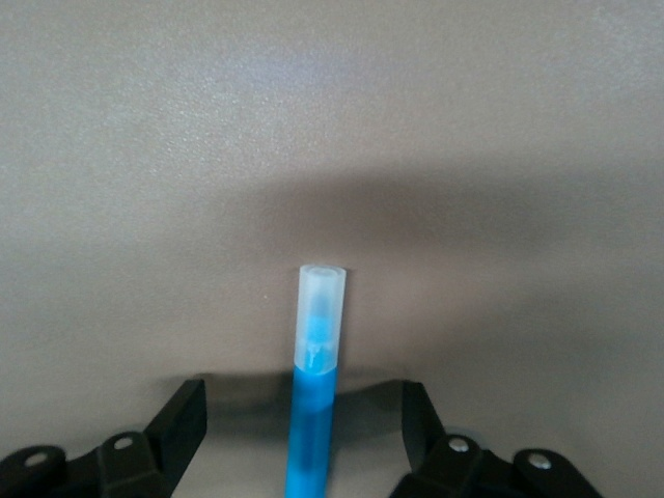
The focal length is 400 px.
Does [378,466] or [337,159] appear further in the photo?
[378,466]

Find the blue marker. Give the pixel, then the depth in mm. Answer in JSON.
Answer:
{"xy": [313, 406], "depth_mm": 142}

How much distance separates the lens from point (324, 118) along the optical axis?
0.132 meters

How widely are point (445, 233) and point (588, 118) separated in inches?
2.31

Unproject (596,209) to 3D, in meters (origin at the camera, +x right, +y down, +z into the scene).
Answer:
(0.089, -0.014, 0.135)

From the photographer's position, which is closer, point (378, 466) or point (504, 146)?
point (504, 146)

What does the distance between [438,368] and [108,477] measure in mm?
108

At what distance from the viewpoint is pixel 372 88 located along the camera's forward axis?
5.11 inches

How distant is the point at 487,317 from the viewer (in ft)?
0.474

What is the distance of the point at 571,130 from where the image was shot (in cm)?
13.0

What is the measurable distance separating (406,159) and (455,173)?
0.057 feet

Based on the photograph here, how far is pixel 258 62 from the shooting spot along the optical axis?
0.424 ft

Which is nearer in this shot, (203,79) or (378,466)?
(203,79)

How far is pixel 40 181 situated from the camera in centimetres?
13.9

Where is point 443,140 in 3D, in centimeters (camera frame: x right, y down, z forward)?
(3.6, -3.6, 13.2)

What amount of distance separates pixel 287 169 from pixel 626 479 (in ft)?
0.579

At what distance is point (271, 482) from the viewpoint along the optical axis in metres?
0.162

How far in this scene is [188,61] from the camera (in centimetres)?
13.0
